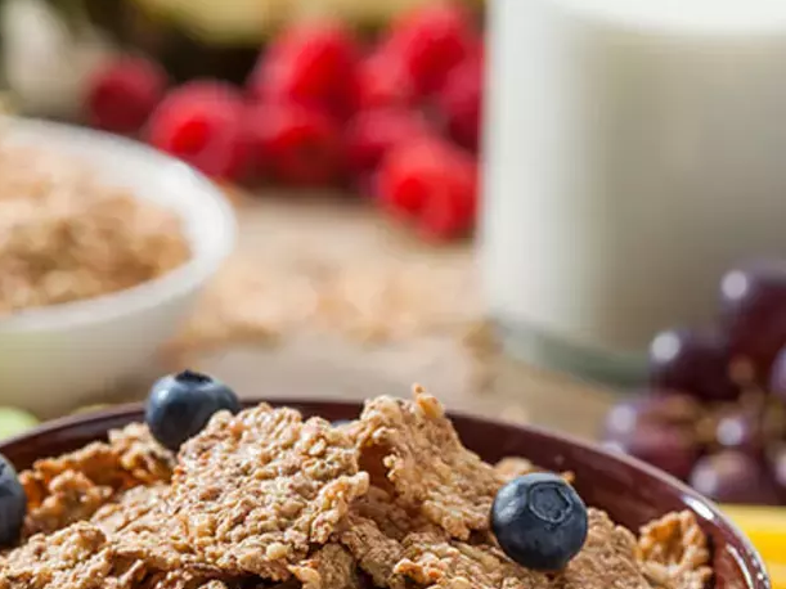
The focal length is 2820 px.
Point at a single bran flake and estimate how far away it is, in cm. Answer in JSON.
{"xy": [263, 489], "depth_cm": 34.6}
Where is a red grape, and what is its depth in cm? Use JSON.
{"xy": [691, 364], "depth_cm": 51.9}
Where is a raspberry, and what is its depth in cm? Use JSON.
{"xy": [310, 68], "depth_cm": 67.4}
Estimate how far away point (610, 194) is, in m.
0.545
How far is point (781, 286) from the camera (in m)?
0.509
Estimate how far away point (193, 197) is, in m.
0.591
